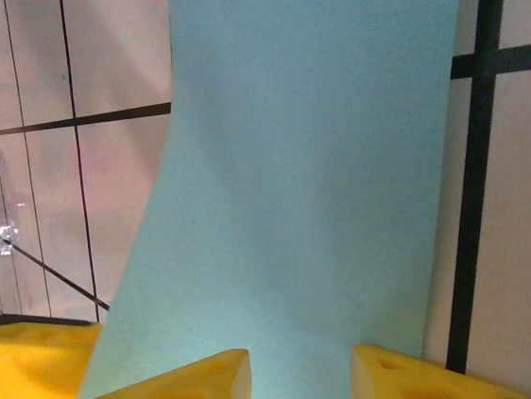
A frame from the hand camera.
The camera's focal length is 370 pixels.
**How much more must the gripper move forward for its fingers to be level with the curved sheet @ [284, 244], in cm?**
I'd say 2.4 centimetres.

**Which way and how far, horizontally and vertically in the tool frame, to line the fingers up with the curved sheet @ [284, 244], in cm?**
Move the gripper 0.4 centimetres to the left and 2.1 centimetres up.

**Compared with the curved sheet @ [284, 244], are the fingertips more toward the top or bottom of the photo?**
The fingertips are closer to the bottom edge than the curved sheet @ [284, 244].

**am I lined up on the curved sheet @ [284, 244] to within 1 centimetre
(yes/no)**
no

